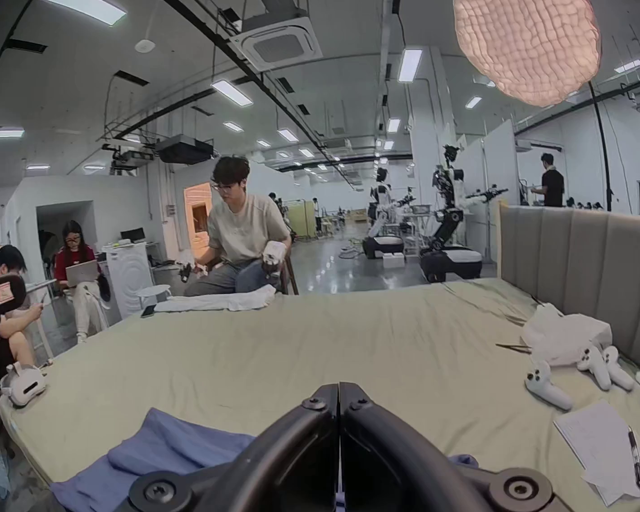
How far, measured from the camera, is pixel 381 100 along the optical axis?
641.6cm

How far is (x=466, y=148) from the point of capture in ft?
11.232

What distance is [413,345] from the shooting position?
0.637m

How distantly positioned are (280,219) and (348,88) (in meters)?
6.951

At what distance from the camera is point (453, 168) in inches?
96.11

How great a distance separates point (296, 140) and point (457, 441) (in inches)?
331.57

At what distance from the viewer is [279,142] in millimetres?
7856

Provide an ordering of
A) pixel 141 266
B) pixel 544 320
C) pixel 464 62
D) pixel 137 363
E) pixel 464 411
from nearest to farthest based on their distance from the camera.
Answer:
pixel 464 411 < pixel 544 320 < pixel 137 363 < pixel 141 266 < pixel 464 62

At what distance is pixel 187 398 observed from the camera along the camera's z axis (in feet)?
1.653

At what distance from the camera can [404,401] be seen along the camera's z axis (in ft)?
1.427

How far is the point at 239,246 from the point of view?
1.616 m

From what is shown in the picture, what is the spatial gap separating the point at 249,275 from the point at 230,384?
0.945 metres

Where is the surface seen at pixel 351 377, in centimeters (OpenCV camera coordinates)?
(7.0, 28.0, 54.4)

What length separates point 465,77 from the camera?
5306mm

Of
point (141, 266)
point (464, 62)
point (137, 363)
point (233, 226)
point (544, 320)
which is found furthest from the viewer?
point (464, 62)

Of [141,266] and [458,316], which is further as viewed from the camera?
[141,266]

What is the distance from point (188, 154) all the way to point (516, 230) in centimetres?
794.3

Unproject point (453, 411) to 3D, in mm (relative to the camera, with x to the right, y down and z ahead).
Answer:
(247, 290, 376)

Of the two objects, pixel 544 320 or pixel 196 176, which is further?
pixel 196 176

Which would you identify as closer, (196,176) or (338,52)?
(338,52)

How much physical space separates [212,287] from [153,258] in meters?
6.914

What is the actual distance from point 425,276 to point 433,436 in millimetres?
2634

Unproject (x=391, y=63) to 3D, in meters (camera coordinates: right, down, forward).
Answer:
(1.706, -5.044, 5.284)
